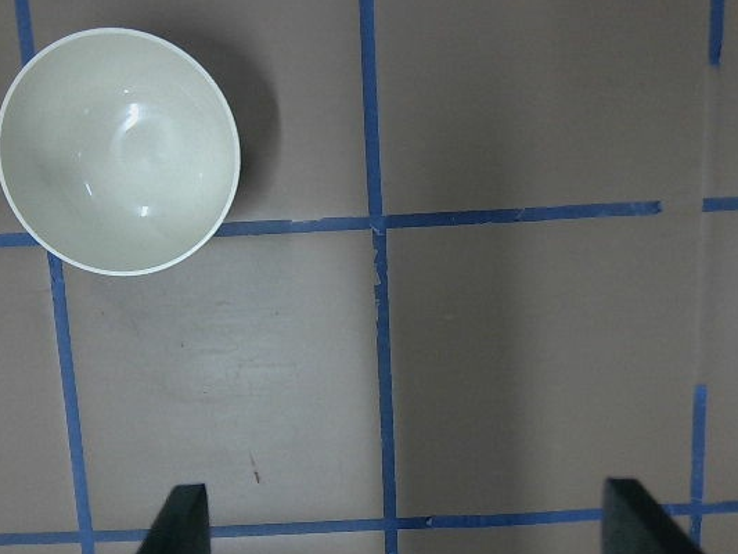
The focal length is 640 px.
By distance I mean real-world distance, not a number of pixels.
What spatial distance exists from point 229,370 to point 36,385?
148 mm

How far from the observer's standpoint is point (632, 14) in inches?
17.72

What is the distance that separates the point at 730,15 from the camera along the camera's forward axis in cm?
45.2

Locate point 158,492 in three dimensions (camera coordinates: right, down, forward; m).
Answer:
(-0.165, 0.169, 0.502)

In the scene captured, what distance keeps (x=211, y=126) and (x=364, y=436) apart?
0.846 feet

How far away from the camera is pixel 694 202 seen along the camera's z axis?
0.47 metres

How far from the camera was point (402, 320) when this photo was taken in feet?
1.59

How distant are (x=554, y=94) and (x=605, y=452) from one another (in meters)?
0.27

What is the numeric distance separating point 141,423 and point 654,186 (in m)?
0.42

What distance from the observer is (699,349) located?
0.49m

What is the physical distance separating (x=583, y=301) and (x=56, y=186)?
15.28 inches

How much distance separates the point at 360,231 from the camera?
0.47m

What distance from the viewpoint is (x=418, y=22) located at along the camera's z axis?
447 mm

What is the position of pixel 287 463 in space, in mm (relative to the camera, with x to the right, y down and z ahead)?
(-64, 145, 501)

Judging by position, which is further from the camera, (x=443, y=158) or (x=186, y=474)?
(x=186, y=474)

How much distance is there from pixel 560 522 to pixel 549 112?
12.47 inches

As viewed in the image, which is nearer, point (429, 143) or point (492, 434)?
point (429, 143)

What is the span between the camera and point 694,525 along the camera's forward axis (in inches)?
20.40

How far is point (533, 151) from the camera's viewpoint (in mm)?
464

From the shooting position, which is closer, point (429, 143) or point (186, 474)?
point (429, 143)

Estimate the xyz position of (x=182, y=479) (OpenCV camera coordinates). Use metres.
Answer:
(-0.146, 0.158, 0.501)
